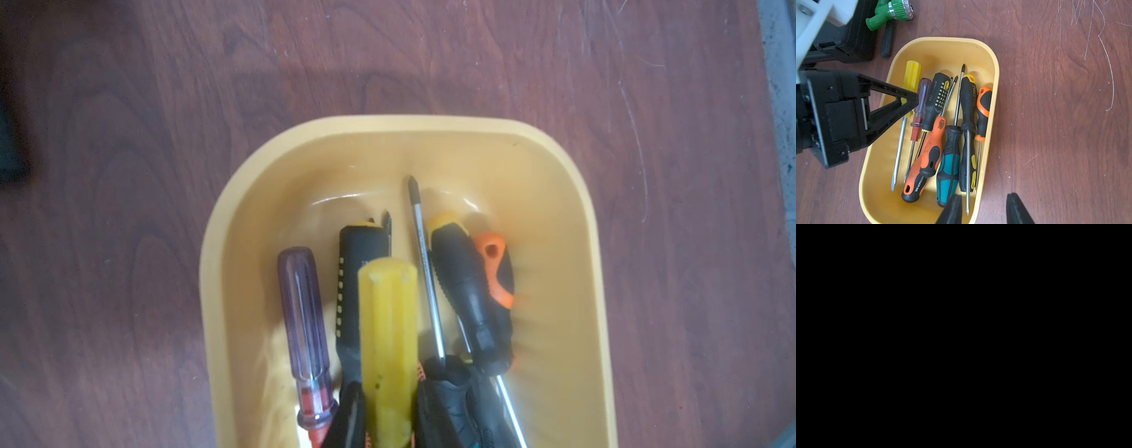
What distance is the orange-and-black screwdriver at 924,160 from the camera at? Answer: 21.7 cm
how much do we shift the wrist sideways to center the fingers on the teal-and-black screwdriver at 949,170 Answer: 5.3 cm to the left
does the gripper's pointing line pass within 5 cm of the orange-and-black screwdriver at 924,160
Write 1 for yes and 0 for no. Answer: 0
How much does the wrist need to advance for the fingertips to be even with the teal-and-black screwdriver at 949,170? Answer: 10.2 cm
